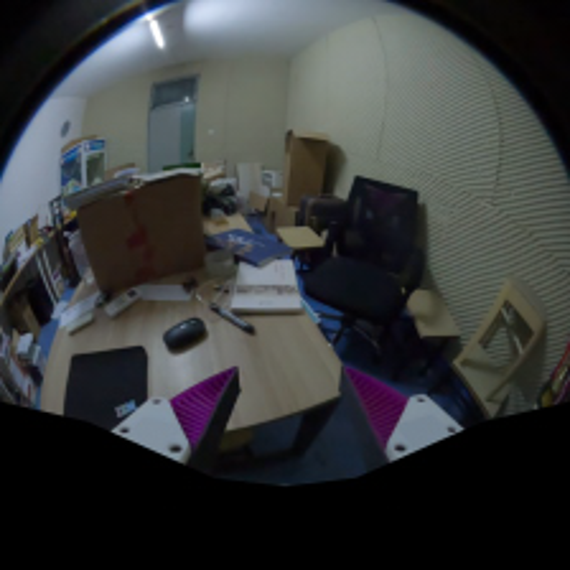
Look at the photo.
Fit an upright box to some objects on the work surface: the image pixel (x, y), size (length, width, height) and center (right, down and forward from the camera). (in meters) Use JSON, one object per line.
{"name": "black computer mouse", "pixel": [192, 329], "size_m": [0.096, 0.036, 0.034], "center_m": [-0.220, 0.110, 0.445]}

